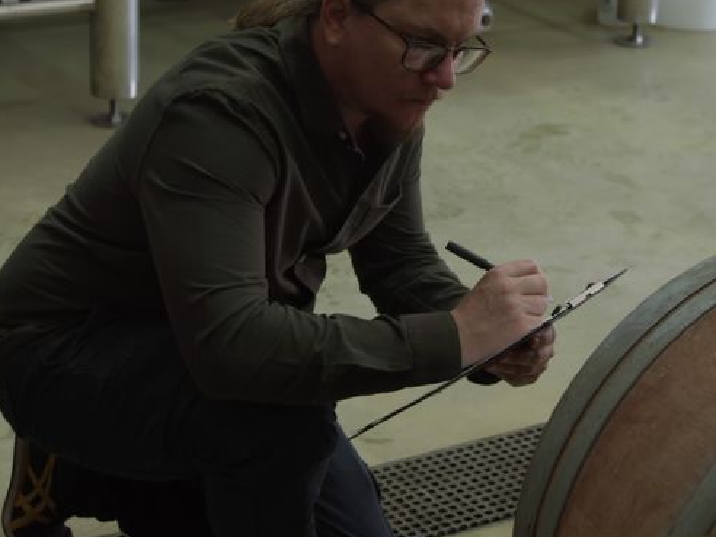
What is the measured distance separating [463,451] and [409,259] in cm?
60

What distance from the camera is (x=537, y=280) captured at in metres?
1.92

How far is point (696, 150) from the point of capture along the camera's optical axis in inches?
160

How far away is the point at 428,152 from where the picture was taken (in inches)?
155

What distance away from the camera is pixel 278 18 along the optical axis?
200 cm

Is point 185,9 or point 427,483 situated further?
point 185,9

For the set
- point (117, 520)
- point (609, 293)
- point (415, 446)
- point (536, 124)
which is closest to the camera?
point (117, 520)

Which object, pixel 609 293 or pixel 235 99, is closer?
pixel 235 99

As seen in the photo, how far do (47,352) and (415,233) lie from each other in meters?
0.46

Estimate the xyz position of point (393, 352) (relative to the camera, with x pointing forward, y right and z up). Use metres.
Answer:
(1.89, 0.04, -0.09)

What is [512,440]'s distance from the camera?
9.06 ft

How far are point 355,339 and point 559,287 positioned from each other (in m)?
1.46

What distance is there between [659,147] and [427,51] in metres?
2.32

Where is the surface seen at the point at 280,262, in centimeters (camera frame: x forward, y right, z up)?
(198, -8, 1)

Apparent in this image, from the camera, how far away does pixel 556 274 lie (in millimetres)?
3358

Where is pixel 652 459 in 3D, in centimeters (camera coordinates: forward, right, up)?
(155, 25, -16)

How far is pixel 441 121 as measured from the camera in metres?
4.19

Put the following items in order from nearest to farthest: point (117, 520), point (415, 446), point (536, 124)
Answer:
point (117, 520) → point (415, 446) → point (536, 124)

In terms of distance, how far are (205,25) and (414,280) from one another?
2739 mm

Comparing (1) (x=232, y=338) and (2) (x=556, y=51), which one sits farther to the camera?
(2) (x=556, y=51)

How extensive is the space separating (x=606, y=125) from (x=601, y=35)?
802 mm

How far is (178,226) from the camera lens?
5.98ft

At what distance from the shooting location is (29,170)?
12.3 feet
